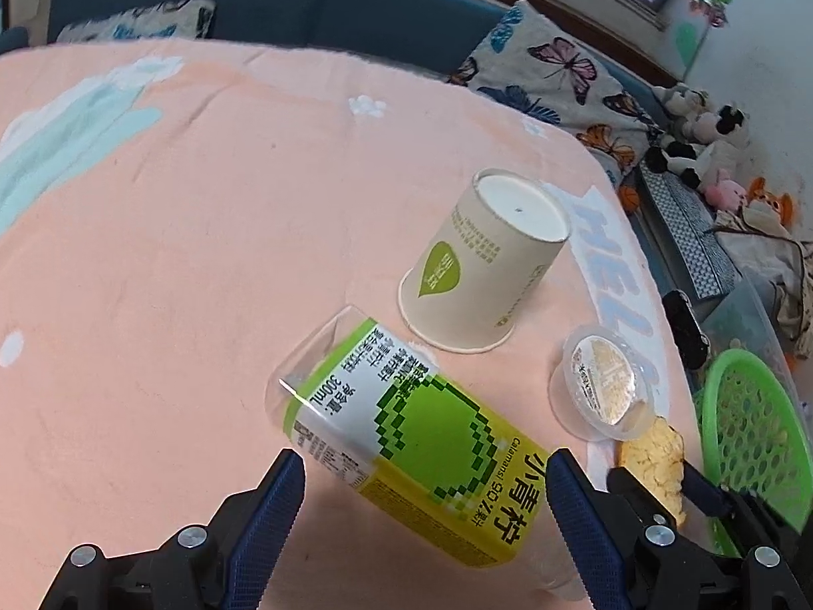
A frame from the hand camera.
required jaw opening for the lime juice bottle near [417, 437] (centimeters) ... 5.8
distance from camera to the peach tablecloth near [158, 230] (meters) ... 0.199
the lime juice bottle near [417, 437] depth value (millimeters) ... 144
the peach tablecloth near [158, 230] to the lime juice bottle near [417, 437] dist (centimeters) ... 19.3
